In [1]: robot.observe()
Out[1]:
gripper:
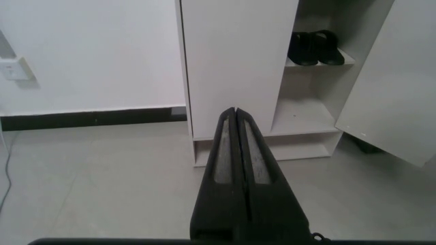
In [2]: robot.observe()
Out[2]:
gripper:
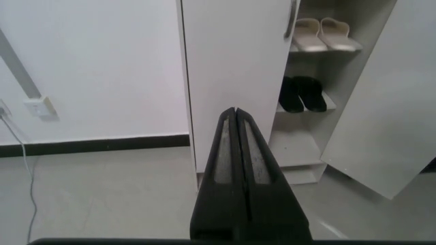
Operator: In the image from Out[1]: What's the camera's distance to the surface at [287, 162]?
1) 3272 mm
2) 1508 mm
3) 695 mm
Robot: 3)
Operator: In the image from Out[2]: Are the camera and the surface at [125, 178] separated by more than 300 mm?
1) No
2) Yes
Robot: 2)
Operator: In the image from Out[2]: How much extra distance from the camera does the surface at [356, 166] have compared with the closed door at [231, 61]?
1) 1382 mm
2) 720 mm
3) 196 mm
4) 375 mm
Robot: 3)
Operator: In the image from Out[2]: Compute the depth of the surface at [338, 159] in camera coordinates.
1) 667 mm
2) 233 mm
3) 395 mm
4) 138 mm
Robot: 1)
